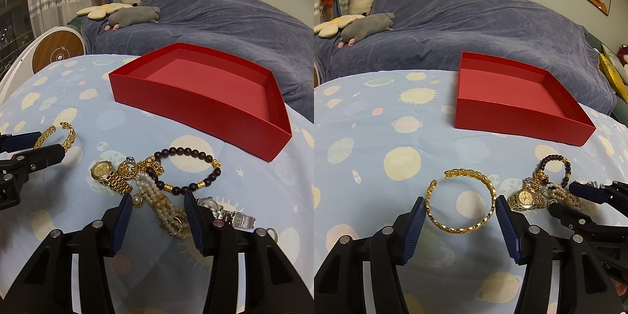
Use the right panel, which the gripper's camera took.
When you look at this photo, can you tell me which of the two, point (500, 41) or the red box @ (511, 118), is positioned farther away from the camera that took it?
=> Point (500, 41)
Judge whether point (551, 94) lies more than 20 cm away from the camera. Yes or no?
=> Yes
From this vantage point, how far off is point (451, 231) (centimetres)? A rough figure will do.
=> ~11 cm
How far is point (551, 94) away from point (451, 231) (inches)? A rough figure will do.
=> ~15 in
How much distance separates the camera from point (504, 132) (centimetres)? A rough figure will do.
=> ~22 cm
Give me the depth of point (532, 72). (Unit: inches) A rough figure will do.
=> ~14 in
